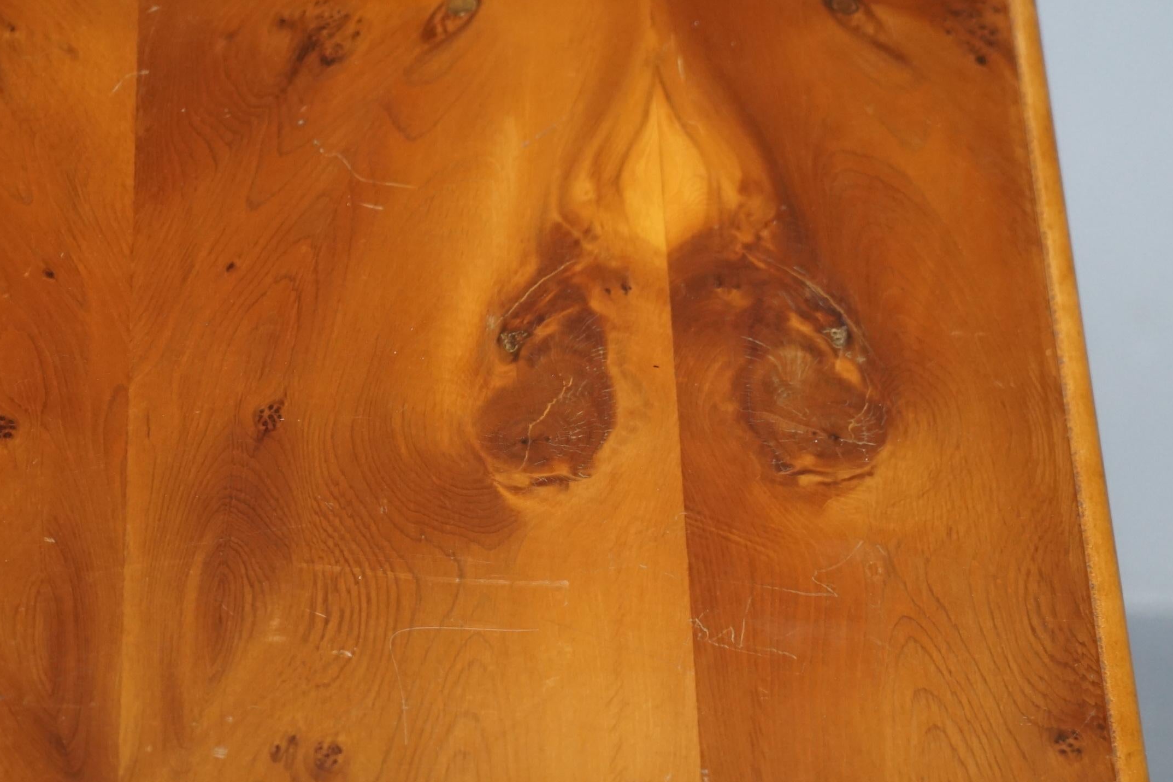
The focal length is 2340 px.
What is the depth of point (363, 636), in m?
0.705
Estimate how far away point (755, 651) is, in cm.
70.7
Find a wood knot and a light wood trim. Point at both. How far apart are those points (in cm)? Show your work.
Wood knot: pixel (550, 380), depth ≈ 74.6 cm
Light wood trim: pixel (1089, 494), depth ≈ 73.3 cm
Difference in the image plane ≈ 17.3 cm
Depth difference = 74.6 - 73.3 = 1.3 cm
Straight-line distance = √(difference in the image plane² + depth difference²) = √(17.3² + 1.3²) = 17.3 cm
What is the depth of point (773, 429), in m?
0.741
